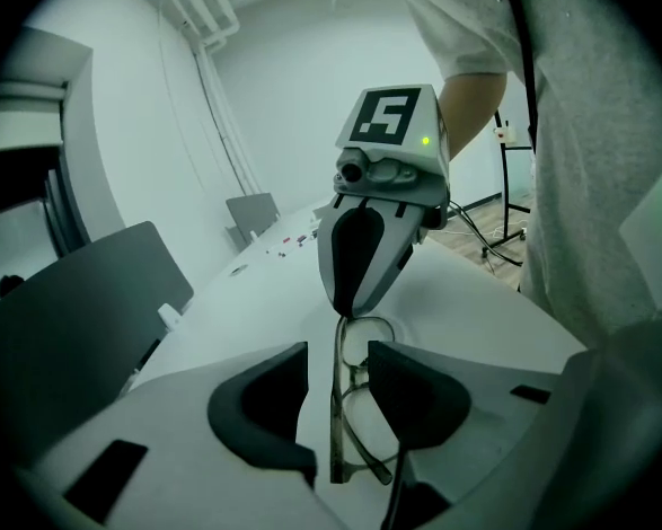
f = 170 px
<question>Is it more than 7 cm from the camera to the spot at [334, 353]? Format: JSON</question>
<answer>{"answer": true}</answer>
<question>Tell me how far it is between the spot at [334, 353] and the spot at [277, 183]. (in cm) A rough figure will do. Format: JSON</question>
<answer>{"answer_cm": 167}</answer>
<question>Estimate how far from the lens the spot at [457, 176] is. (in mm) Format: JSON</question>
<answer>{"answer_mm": 1777}</answer>
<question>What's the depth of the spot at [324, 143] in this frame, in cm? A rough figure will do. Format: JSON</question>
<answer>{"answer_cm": 140}</answer>
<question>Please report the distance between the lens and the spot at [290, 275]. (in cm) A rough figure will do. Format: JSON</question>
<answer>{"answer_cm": 35}</answer>
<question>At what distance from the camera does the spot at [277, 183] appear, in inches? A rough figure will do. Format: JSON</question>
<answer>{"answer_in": 59}</answer>
